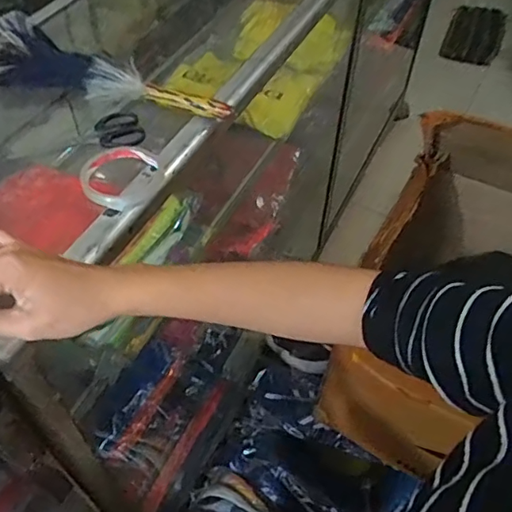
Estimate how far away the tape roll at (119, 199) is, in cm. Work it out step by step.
Edge pixels: (80, 170), (158, 170)
True size ≈ 8.5 cm
Apparent size = 158 − 80 = 78 px
Focal length ≈ 540 px
Depth = focal length × true size ÷ apparent size = 540 × 8.5 ÷ 78 = 58.8 cm
